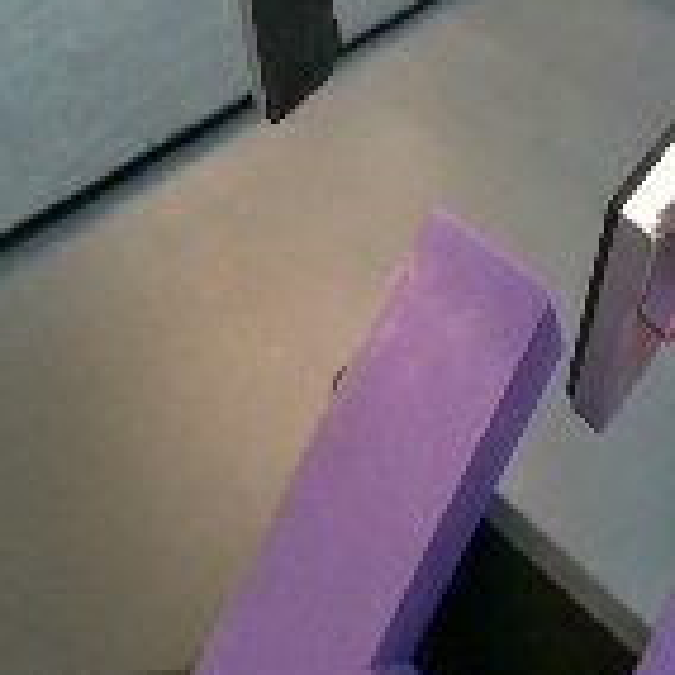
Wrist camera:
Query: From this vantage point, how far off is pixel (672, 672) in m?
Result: I'd estimate 0.119 m.
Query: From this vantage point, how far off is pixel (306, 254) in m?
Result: I'd estimate 0.294 m.
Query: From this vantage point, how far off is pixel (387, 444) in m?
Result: I'd estimate 0.146 m.
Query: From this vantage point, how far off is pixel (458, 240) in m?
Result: I'd estimate 0.149 m.
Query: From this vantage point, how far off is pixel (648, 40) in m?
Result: I'd estimate 0.440 m.
